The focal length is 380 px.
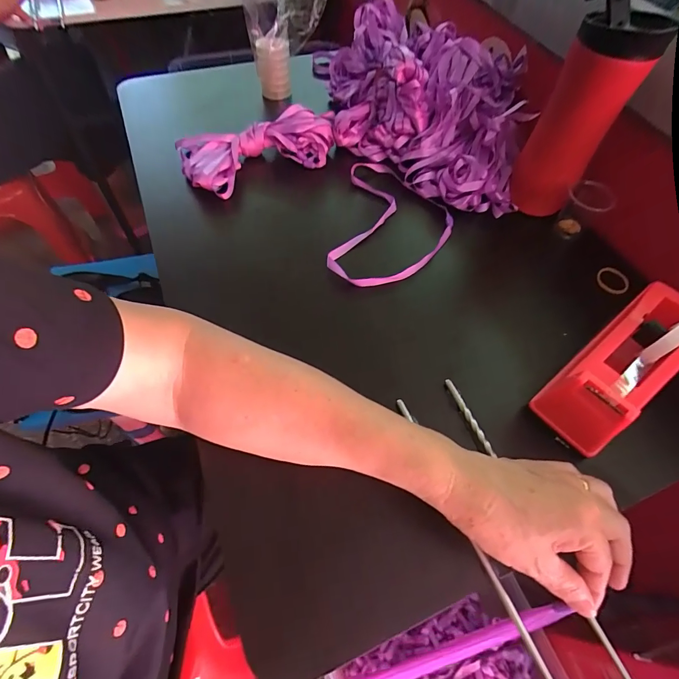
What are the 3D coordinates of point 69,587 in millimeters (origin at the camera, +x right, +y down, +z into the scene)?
(-160, 147, 227)

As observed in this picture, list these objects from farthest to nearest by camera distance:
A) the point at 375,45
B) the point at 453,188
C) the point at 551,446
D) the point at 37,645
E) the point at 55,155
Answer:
the point at 55,155 > the point at 375,45 > the point at 453,188 > the point at 551,446 > the point at 37,645

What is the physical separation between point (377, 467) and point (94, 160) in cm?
140.2

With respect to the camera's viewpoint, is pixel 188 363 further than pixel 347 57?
No

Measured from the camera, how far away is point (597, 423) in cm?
28.5

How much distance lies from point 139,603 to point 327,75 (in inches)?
30.63

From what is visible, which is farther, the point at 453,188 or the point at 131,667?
the point at 453,188

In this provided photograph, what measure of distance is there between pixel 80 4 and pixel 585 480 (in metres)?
1.376

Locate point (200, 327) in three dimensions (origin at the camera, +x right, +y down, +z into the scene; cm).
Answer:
(-10.6, -0.9, 29.3)

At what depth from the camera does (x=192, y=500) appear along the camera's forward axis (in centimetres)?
45.3

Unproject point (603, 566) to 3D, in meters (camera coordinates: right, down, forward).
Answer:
(0.168, 0.145, 0.244)

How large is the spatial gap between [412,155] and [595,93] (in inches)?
7.95

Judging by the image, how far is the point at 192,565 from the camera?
42.6 cm

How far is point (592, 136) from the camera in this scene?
1.340ft

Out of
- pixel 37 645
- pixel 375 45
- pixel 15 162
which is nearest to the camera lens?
pixel 37 645

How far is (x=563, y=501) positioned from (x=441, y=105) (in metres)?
0.492

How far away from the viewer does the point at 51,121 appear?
116.3 centimetres

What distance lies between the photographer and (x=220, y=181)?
0.471m

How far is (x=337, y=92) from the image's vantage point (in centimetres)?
60.2

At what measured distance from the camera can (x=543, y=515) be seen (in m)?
0.234

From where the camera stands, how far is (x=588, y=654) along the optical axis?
0.477 meters

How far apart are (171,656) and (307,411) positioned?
305mm

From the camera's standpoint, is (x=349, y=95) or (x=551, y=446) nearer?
(x=551, y=446)
